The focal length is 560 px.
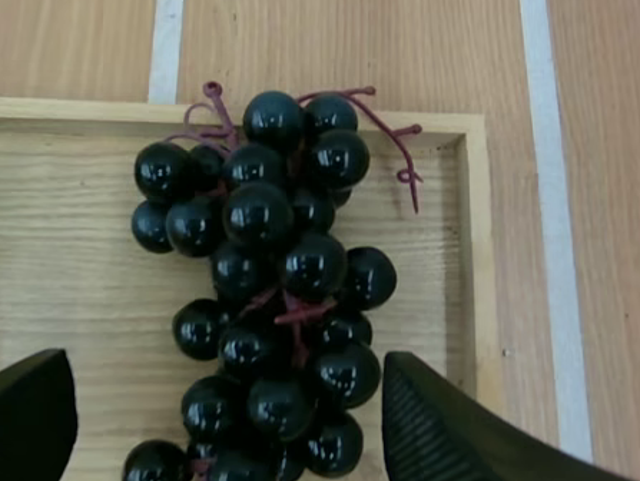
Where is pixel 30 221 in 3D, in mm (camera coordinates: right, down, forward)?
(-113, -8, 211)

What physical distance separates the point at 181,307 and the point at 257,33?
124 millimetres

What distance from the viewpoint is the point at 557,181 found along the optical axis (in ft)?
0.772

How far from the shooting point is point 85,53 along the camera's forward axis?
236 millimetres

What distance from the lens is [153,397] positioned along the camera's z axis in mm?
201

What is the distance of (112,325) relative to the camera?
20.5 cm

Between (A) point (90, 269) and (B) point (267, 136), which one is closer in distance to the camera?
(B) point (267, 136)

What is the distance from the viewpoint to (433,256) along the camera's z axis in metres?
0.217

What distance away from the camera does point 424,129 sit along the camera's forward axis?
0.212 metres

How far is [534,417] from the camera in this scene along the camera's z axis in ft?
0.710

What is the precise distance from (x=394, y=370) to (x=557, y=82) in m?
0.185

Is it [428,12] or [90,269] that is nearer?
[90,269]

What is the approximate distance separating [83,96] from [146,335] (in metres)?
0.108

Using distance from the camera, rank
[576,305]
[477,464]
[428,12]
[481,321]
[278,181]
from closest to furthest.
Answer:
1. [477,464]
2. [278,181]
3. [481,321]
4. [576,305]
5. [428,12]

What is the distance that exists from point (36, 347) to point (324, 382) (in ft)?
0.370

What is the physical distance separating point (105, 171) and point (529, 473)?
193 millimetres

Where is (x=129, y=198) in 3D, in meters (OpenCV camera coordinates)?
(-0.075, -0.017, 0.215)

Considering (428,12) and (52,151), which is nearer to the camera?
(52,151)

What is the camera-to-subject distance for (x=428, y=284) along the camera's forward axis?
215mm

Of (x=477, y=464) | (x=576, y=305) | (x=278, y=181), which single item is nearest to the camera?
(x=477, y=464)

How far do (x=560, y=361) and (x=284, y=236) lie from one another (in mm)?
129

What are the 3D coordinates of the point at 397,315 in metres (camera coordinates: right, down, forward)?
(0.029, 0.028, 0.212)

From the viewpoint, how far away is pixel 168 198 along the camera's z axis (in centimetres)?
18.2
